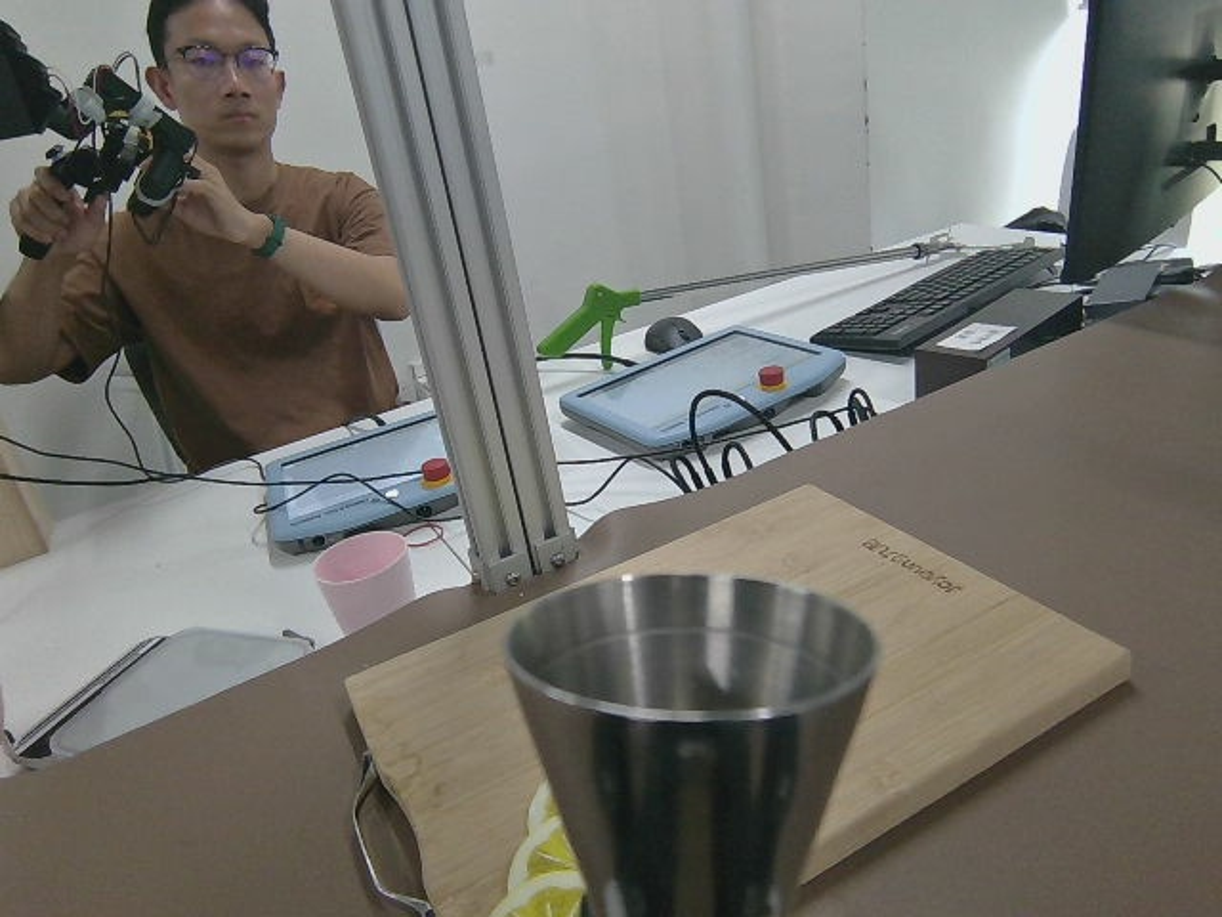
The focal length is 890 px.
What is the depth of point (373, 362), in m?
1.46
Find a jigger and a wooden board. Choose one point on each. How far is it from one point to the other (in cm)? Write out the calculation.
Jigger: at (711, 698), depth: about 16.5 cm
Wooden board: at (982, 669), depth: about 42.3 cm
Offset across the image: about 16.7 cm
Depth offset = 42.3 - 16.5 = 25.8 cm
Total distance = sqrt(offset across the image^2 + depth offset^2) = sqrt(16.7^2 + 25.8^2) = 30.7 cm
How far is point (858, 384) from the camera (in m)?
1.05
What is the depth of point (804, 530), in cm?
56.1
